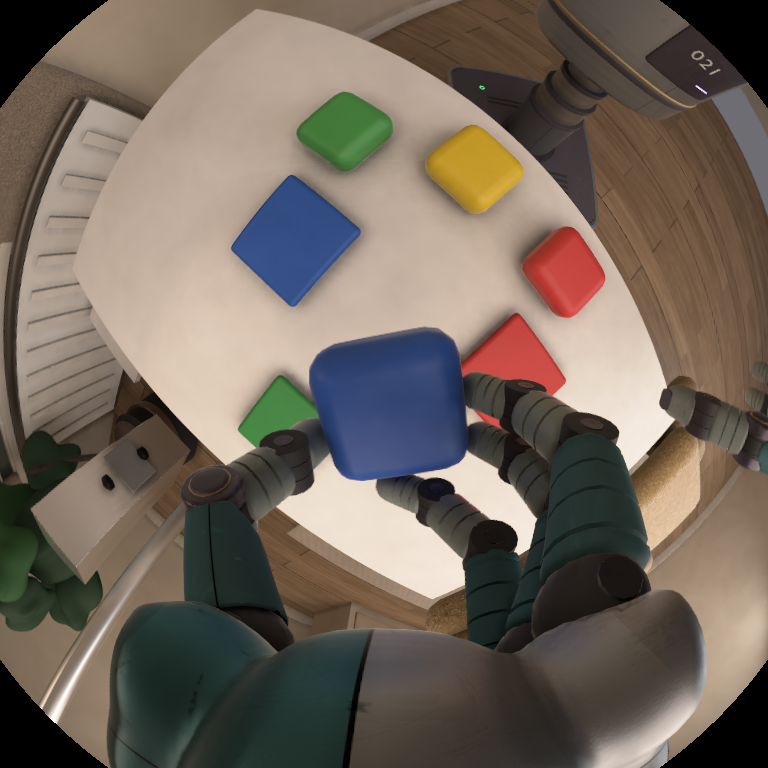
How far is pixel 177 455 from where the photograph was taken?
0.649 m

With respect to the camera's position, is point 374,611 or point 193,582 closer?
point 193,582

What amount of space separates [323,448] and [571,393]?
375mm

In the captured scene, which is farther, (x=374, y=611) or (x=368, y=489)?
(x=374, y=611)

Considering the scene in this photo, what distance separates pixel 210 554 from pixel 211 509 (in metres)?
0.026

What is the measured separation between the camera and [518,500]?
1.437ft

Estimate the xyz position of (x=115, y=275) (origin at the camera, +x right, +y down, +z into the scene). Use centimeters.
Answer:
(-51.3, -20.7, 34.3)

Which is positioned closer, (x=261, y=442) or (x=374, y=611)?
(x=261, y=442)

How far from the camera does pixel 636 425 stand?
0.378 metres

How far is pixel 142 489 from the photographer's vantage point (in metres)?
0.493

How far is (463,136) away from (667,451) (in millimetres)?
1180

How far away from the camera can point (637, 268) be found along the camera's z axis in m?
0.944

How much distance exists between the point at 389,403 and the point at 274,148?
1.273ft

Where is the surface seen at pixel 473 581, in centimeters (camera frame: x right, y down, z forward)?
(4.4, 9.8, 11.3)

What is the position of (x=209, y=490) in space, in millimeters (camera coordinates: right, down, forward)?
(-80, 49, 108)

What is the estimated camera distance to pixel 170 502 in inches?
65.67

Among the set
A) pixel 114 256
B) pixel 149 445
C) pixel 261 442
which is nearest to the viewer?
pixel 261 442

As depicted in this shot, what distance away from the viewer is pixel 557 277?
10.71 inches

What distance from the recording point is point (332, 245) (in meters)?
0.306

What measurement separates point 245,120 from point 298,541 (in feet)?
6.577

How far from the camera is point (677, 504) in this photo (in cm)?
65.8

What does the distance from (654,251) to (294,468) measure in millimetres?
1810

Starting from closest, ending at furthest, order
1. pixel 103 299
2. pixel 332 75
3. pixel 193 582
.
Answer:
1. pixel 193 582
2. pixel 332 75
3. pixel 103 299
